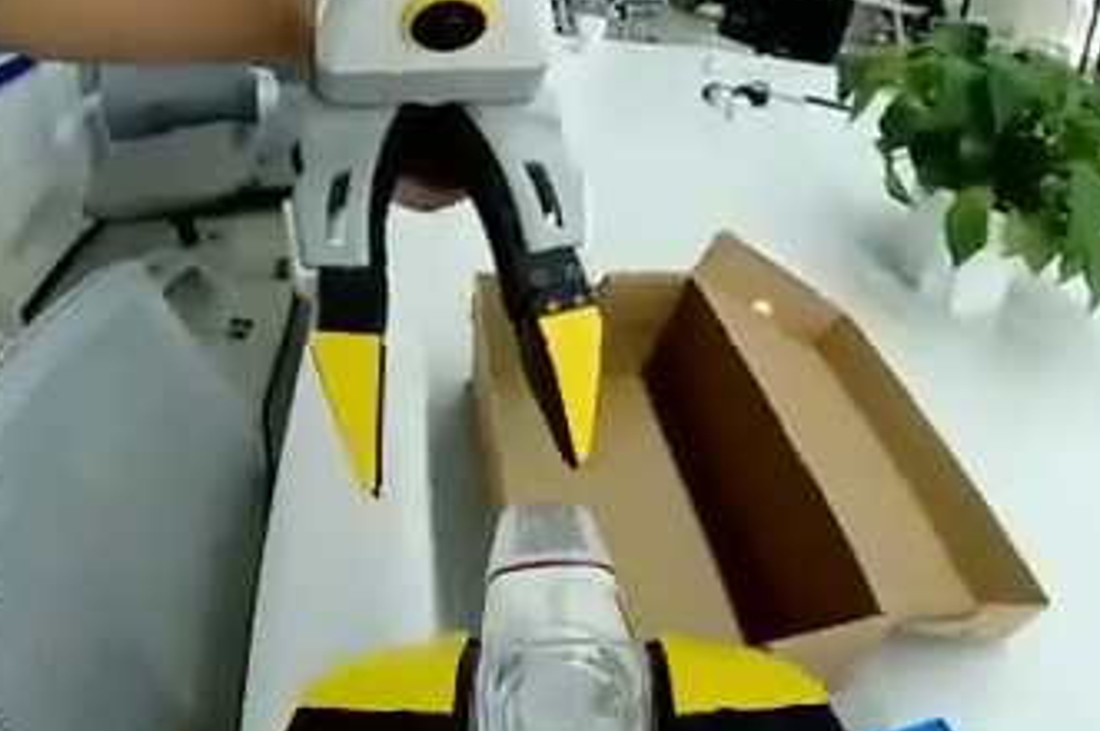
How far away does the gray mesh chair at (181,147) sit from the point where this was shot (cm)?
About 163.2 cm
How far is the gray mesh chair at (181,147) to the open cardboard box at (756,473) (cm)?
About 178.5 cm
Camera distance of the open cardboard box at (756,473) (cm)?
About 38.2 cm
